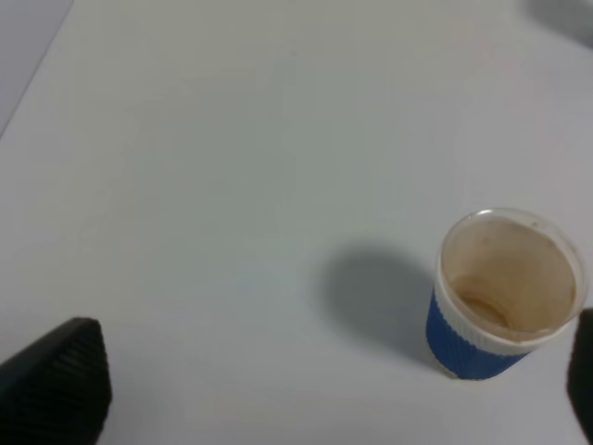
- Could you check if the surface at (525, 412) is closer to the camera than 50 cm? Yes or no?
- yes
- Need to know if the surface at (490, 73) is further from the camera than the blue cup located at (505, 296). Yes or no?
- yes
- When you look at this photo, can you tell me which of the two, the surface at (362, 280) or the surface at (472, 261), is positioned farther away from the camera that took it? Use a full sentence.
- As for the surface at (362, 280) and the surface at (472, 261), the farther away is the surface at (362, 280).
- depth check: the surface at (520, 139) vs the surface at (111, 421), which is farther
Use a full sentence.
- Depth comparison of the surface at (520, 139) and the surface at (111, 421): the farther is the surface at (520, 139).
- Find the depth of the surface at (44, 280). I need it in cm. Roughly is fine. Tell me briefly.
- The surface at (44, 280) is at a depth of 44 cm.
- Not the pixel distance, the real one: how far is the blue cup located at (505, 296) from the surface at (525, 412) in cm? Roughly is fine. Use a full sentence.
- A straight line from the blue cup located at (505, 296) to the surface at (525, 412) would be 8 cm long.
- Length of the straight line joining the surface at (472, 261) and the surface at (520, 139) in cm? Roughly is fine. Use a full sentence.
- A straight line from the surface at (472, 261) to the surface at (520, 139) would be 19 cm long.
